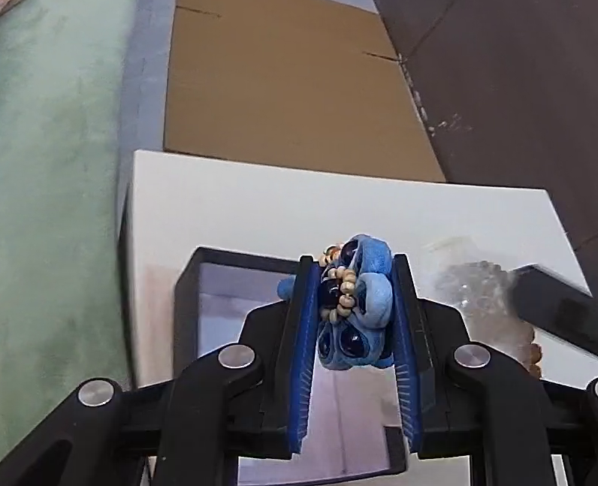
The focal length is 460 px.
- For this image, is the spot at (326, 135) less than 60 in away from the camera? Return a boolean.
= true
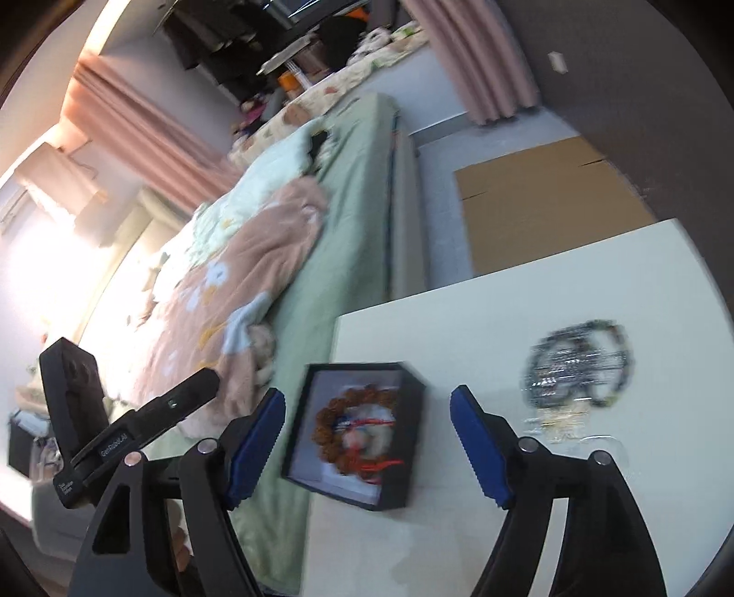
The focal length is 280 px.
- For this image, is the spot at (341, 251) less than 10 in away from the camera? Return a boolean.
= false
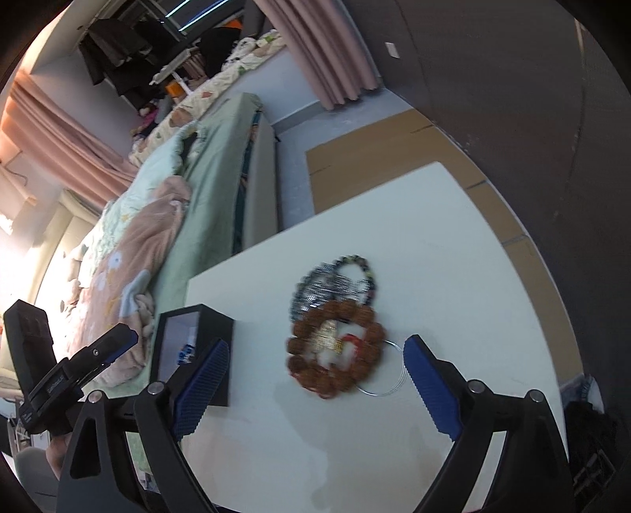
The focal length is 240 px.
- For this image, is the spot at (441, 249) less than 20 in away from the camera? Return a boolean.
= true
